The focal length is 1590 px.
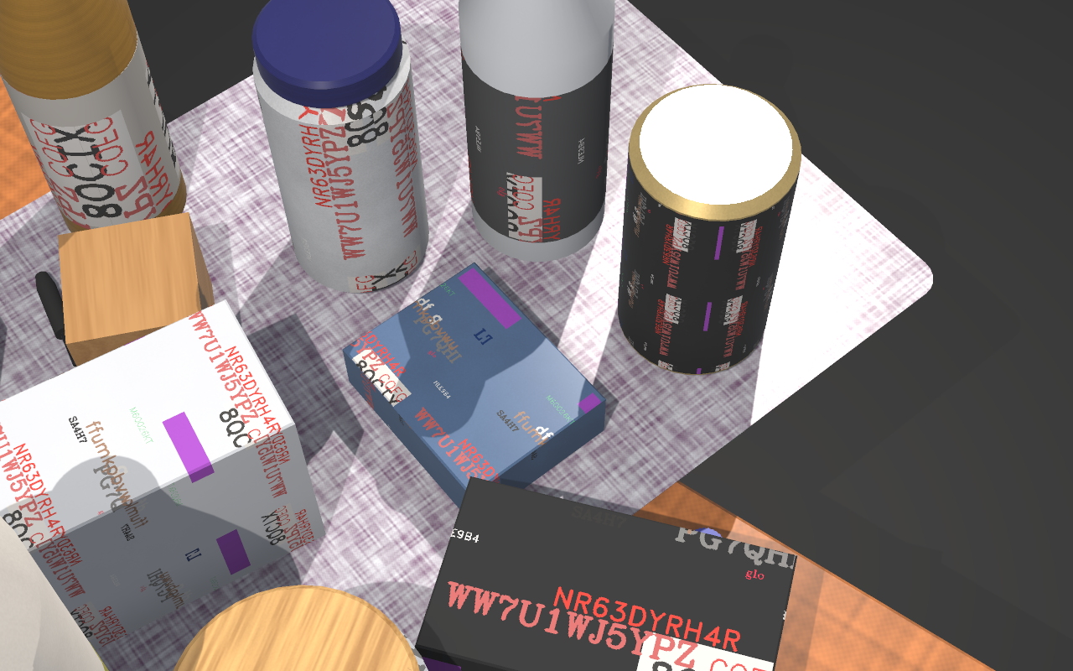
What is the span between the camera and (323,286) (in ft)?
2.359

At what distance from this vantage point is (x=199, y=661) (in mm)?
507

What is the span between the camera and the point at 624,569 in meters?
0.566

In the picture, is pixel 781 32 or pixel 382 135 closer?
pixel 382 135

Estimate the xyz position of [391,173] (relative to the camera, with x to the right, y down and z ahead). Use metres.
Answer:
(-0.059, -0.066, 0.650)

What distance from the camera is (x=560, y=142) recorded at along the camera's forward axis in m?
0.654

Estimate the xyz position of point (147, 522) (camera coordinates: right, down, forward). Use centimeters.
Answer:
(-14.0, 6.7, 57.3)

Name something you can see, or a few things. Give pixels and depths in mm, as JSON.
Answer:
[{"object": "can", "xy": [704, 226], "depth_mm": 596}, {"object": "jar", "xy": [343, 138], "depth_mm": 618}]

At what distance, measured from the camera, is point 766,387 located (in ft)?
2.264

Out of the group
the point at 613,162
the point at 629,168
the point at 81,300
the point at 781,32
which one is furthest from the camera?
the point at 781,32

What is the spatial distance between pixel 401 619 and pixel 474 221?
0.641 ft

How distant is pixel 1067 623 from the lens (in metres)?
1.348

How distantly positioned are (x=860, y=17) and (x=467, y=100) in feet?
3.753

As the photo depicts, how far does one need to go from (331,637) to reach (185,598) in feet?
0.469

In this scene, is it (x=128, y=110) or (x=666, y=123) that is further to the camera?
(x=128, y=110)

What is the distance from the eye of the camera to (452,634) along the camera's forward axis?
1.817 feet

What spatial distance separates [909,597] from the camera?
1.361 m

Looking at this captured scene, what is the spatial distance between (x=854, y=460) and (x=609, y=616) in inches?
35.91
